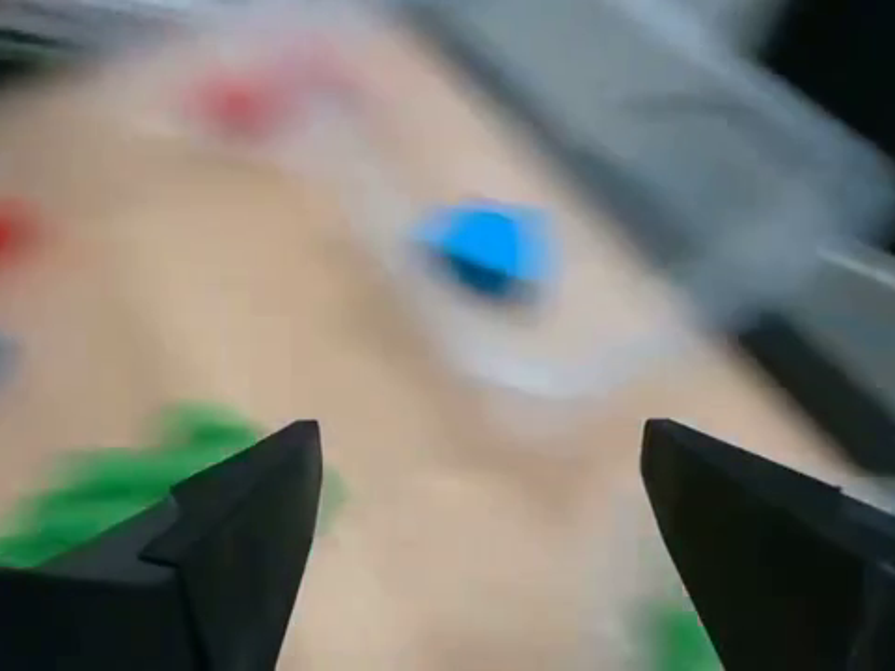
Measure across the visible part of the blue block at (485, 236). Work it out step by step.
Real size ≈ 6.1 cm
Edge pixels: (485, 202), (485, 295)
Size in the image = 295 - 202 = 93 px
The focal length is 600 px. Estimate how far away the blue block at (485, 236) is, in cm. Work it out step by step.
Distance = focal length × real size / size in the image = 600 × 6.1 / 93 = 39.4 cm
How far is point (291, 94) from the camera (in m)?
0.53
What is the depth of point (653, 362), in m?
0.37
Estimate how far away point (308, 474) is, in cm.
9.2
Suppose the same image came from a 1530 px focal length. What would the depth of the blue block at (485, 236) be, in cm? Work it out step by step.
Distance = focal length × real size / size in the image = 1530 × 6.1 / 93 = 100.4 cm
